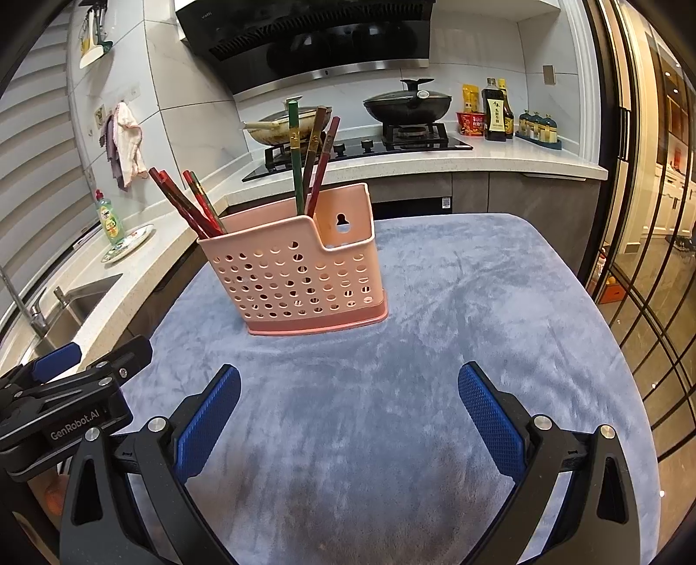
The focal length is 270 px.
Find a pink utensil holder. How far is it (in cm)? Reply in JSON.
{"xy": [296, 275], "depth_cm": 26.9}
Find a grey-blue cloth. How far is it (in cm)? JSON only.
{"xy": [349, 452], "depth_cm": 20.1}
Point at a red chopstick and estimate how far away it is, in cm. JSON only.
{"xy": [325, 159], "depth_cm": 24.2}
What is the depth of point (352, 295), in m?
0.290
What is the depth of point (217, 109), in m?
0.846
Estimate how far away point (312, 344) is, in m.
0.304
